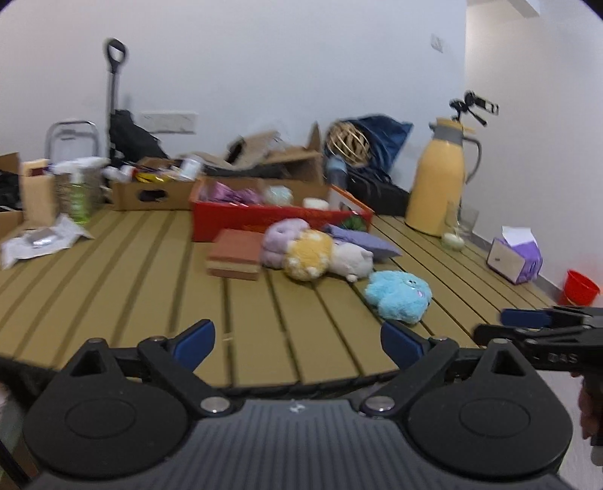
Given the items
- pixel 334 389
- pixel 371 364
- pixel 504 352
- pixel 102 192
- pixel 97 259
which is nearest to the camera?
pixel 504 352

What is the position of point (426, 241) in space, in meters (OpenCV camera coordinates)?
(0.301, -0.028, 0.619)

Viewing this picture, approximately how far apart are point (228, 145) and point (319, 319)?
100.5 cm

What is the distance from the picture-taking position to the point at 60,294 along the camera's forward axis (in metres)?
0.26

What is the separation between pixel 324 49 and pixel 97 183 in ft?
3.49

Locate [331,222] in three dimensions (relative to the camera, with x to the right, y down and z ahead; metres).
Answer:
(0.058, -0.053, 0.489)

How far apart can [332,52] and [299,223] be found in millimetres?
1045

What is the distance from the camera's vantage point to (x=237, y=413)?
0.06 meters

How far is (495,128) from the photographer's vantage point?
1.46 metres

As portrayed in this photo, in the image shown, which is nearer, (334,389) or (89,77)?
(334,389)

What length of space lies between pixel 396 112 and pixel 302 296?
123.2cm

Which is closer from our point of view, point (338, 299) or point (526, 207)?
point (338, 299)

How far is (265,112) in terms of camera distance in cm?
107.9

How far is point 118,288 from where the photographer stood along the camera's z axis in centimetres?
30.0

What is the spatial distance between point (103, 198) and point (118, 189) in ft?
0.30

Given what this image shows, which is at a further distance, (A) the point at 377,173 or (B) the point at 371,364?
(A) the point at 377,173

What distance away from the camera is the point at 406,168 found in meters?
1.34

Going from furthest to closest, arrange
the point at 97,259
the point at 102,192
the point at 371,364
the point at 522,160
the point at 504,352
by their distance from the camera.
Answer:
the point at 522,160 → the point at 102,192 → the point at 97,259 → the point at 371,364 → the point at 504,352

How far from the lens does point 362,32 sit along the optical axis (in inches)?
39.23

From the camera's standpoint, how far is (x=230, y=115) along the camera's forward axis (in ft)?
3.45

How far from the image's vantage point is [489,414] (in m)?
0.05

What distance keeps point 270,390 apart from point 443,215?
1.991 ft

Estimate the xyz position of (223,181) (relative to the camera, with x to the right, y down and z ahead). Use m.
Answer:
(-0.173, -0.166, 0.619)
